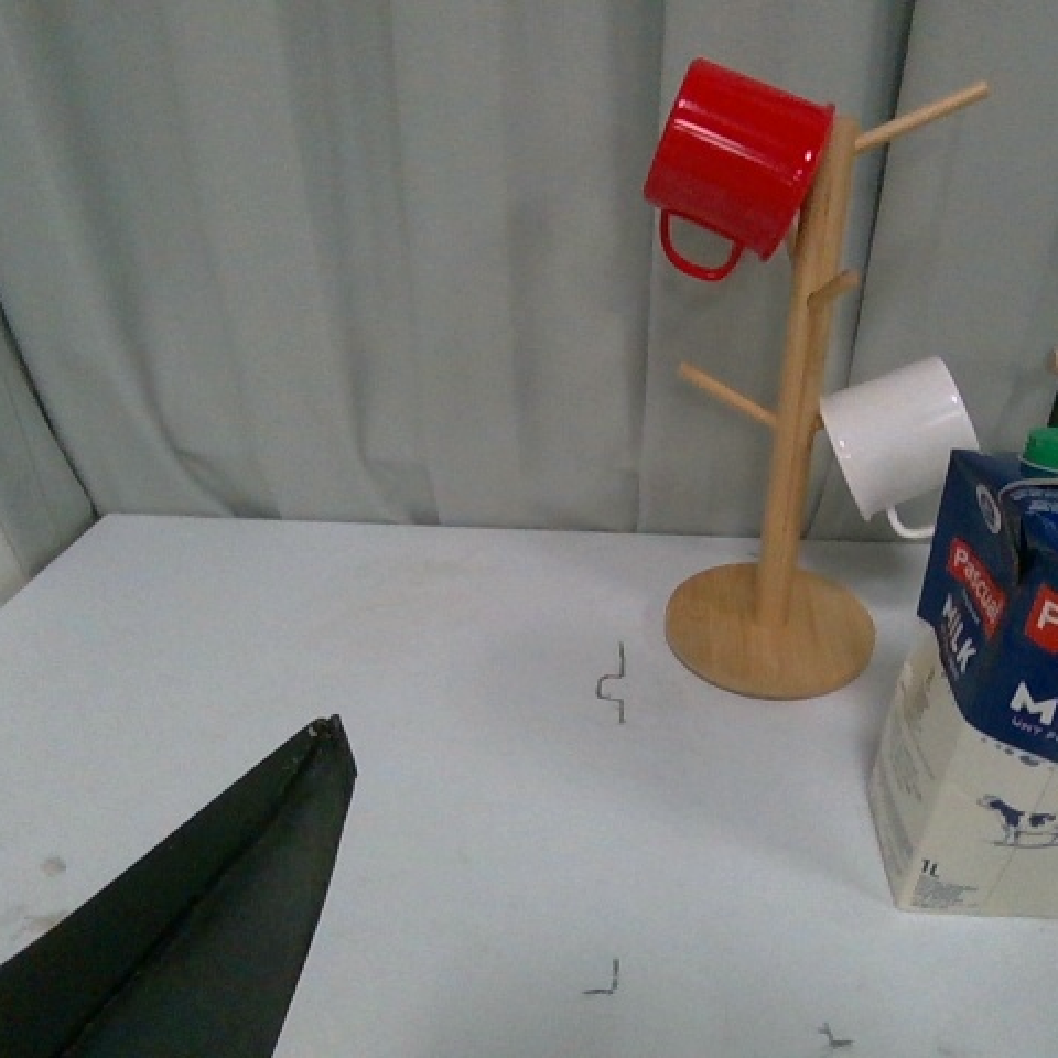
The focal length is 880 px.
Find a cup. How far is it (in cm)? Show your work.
Pixel: (737, 155)
Edges: (657, 152), (799, 205)
Apparent size = sqrt((799 - 657)**2 + (205 - 152)**2) = 152 px
Actual size ~ 6.5 cm
Depth = focal length * actual size / apparent size = 880 * 6.5 / 152 = 37.6 cm
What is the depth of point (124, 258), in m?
0.532
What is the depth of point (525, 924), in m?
0.367
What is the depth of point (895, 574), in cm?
60.0
